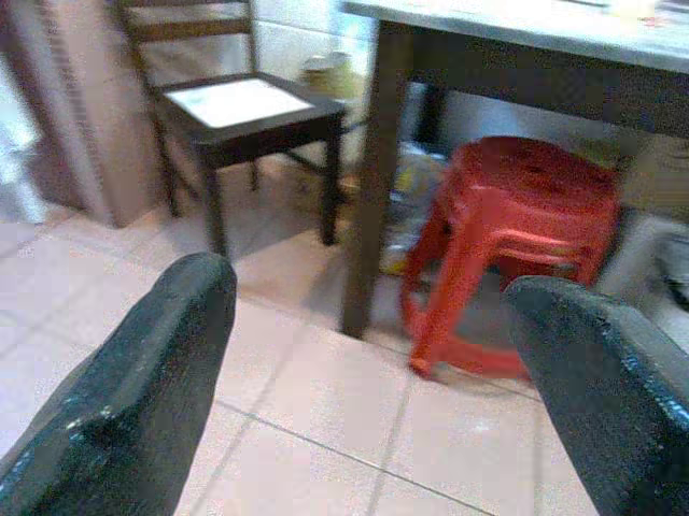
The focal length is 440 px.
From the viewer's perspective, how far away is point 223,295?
92mm

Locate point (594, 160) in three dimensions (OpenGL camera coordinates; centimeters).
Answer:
(60.7, 24.0, -107.0)

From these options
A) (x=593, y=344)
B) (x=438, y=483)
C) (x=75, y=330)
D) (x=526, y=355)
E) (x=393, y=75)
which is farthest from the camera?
(x=75, y=330)

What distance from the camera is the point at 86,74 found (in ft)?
3.234

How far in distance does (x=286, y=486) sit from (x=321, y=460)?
0.251ft

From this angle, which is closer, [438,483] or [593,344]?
[593,344]

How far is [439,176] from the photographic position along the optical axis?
1.006 metres

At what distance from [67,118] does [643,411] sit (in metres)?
1.257

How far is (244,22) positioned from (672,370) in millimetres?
1275

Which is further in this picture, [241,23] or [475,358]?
[241,23]

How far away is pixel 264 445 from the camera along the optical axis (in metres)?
0.831

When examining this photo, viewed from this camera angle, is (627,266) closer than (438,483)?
No

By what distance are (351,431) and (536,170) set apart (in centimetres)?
61.3

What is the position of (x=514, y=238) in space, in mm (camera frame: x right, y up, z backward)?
(269, 32, -708)

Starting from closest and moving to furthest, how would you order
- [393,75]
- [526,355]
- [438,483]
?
[526,355] → [393,75] → [438,483]

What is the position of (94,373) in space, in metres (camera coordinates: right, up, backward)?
(-0.035, -0.016, -0.060)

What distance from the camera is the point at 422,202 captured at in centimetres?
106.8

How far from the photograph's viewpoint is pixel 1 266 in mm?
1073

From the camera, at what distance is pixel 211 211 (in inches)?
36.89

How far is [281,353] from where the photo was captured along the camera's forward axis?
98.2 centimetres

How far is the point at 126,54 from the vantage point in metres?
1.058

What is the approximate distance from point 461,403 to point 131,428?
3.128 feet

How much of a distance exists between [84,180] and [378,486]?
1043 millimetres
